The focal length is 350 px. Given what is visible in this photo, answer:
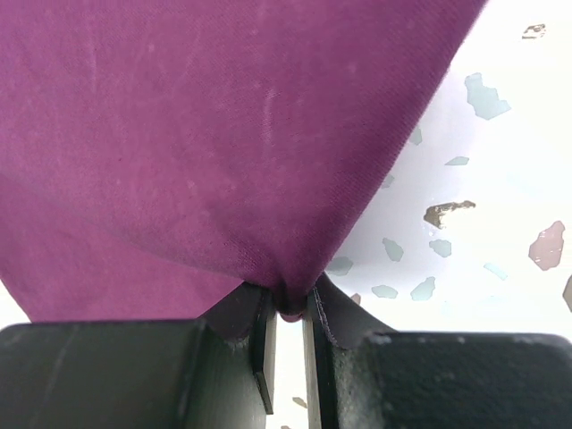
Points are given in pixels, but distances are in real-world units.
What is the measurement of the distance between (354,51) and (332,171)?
4.0cm

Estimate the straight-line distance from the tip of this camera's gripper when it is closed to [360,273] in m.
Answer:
0.04

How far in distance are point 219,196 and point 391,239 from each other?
0.08 meters

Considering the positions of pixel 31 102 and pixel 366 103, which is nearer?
pixel 366 103

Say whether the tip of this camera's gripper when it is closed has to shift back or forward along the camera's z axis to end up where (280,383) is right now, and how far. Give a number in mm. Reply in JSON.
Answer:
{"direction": "forward", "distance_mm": 51}

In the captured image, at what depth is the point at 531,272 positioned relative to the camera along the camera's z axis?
0.14m

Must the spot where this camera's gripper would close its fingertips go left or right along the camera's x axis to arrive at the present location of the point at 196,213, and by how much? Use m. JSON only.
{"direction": "left", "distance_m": 0.040}

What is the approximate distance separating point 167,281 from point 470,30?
0.576ft

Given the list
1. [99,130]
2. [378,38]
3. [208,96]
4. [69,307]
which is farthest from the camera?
[69,307]

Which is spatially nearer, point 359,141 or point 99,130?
point 359,141

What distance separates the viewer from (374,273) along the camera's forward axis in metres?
0.16

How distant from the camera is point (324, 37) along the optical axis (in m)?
0.12

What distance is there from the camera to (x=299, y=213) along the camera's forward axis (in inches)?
5.02

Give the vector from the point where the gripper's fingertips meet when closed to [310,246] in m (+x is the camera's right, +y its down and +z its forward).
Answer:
(0.008, -0.009, -0.023)

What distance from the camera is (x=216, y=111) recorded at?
14.1 centimetres

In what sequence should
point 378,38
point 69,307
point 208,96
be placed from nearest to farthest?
point 378,38 → point 208,96 → point 69,307

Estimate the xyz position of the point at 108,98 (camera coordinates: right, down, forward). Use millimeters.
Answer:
(-85, -56, 159)

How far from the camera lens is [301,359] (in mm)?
191

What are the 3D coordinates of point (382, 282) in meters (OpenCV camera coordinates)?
(0.041, 0.029, 0.163)

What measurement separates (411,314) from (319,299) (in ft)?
0.29

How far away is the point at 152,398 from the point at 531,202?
0.491 feet

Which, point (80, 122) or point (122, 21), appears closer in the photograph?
point (122, 21)

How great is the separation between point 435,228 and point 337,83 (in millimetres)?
73

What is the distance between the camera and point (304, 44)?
4.82 inches

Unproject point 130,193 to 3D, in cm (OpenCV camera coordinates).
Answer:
(-7.6, -1.2, 16.4)

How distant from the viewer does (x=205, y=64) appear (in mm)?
138

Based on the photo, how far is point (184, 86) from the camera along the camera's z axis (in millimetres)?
144
